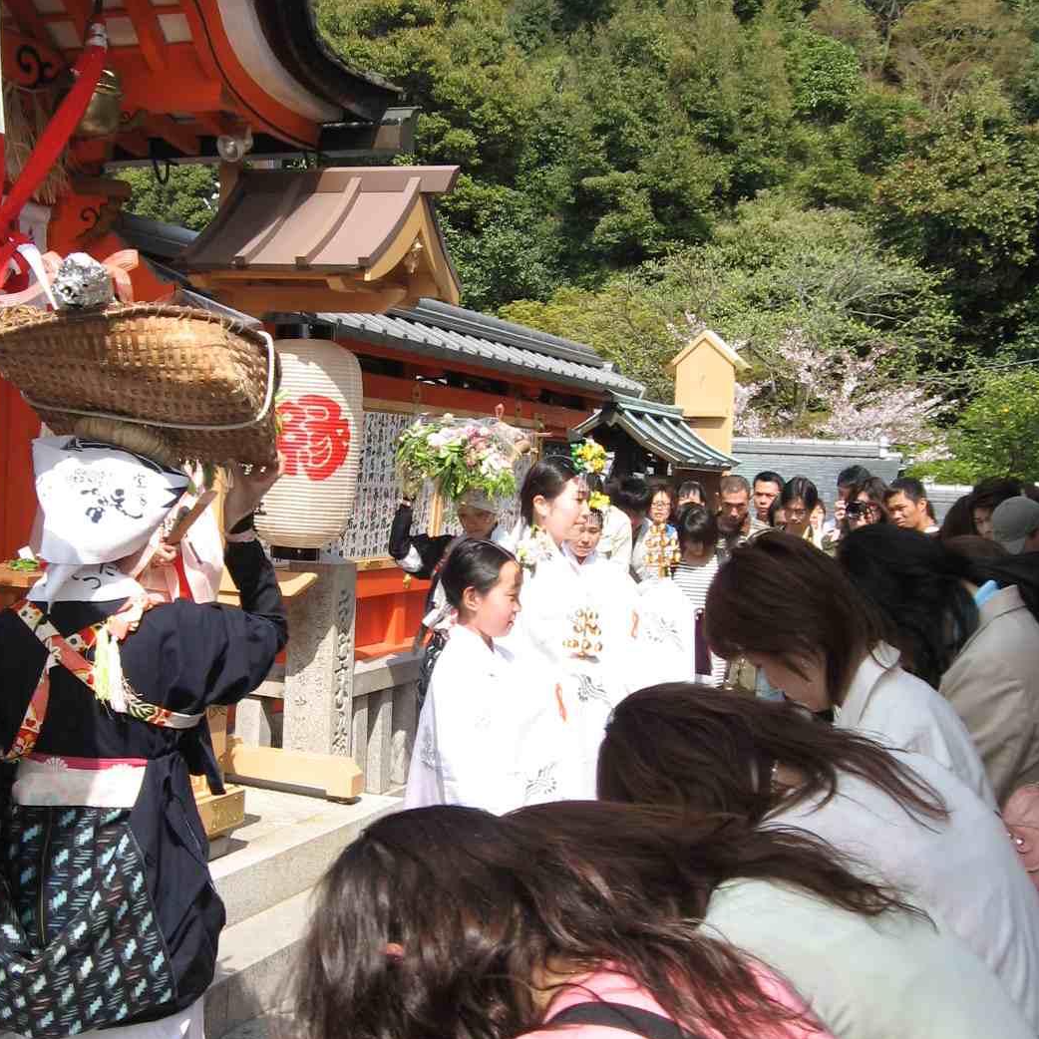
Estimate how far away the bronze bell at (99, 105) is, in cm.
541.4
